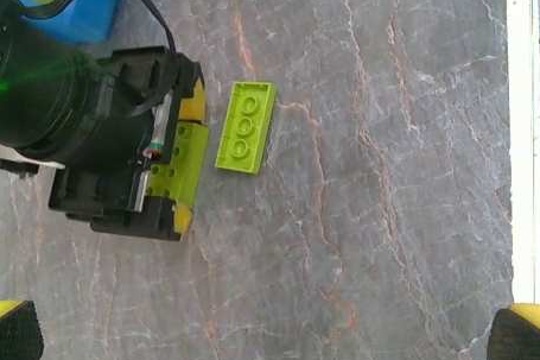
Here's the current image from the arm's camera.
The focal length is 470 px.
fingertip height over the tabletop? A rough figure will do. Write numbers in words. nineteen centimetres
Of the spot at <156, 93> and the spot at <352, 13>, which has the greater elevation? the spot at <156, 93>
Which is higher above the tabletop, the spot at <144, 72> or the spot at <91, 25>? the spot at <144, 72>
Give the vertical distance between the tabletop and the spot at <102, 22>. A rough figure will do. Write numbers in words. two centimetres
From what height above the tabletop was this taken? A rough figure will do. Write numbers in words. twenty-eight centimetres
